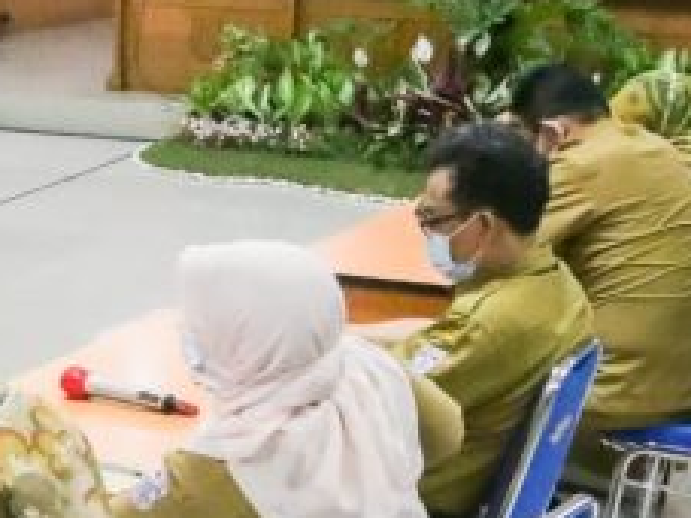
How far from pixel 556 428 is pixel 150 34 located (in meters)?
7.15

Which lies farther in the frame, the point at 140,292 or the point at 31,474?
the point at 140,292

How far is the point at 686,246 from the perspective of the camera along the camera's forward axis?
160 inches

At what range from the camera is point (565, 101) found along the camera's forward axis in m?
4.14

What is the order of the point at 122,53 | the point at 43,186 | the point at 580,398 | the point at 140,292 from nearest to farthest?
the point at 580,398 → the point at 140,292 → the point at 43,186 → the point at 122,53

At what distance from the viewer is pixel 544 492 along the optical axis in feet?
10.8

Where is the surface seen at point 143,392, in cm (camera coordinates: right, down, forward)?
(-33, 22, 333)

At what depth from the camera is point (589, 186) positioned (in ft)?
13.3

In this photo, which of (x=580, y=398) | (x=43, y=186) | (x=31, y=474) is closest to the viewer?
(x=31, y=474)

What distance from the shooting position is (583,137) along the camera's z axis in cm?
414

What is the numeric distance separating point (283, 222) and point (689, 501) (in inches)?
121

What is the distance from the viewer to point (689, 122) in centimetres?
482

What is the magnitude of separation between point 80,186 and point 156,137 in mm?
1159

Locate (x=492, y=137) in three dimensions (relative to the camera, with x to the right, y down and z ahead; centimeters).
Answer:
(24, -20, 339)

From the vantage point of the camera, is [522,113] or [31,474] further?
[522,113]

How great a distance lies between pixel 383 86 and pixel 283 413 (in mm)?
6678

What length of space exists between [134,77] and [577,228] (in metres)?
6.33

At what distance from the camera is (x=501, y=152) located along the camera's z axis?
3.35 m

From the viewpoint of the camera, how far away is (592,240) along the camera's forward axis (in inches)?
160

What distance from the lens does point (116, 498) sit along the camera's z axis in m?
2.45

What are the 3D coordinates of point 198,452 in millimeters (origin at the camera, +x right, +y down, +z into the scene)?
(-171, 226, 2374)

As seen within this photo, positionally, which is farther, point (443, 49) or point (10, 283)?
point (443, 49)

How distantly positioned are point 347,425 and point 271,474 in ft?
0.39
